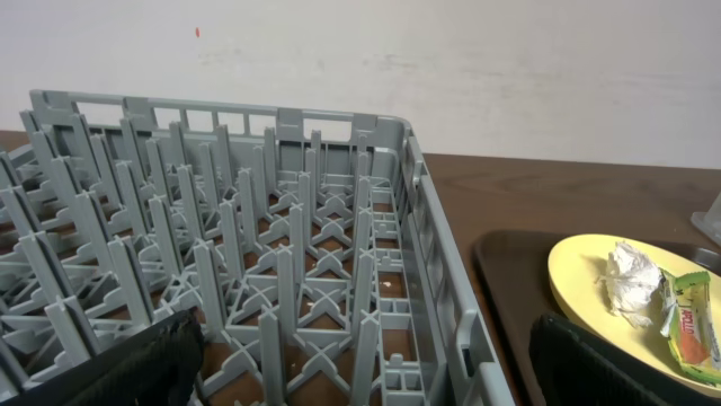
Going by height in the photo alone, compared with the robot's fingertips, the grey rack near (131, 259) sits higher.
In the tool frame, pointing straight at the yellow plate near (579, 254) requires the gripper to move down.
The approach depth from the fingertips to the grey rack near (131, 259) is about 12.7cm.
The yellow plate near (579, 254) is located 37.4cm from the end effector's fingertips.
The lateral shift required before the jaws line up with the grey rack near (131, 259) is 15.3cm left.
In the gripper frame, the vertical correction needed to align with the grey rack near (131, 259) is 6.7cm down.
